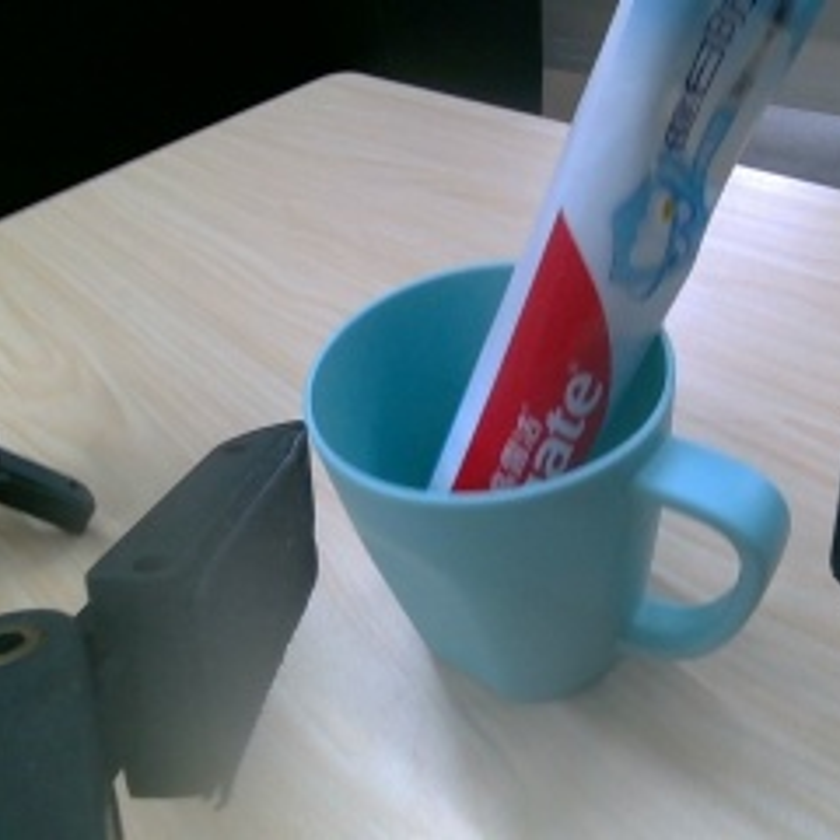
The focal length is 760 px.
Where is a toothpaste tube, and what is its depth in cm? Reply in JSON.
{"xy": [694, 61], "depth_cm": 14.4}
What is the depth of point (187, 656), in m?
0.067
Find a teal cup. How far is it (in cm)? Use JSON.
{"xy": [512, 568], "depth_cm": 16.5}
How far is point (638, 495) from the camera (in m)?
0.162
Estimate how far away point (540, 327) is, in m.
0.165
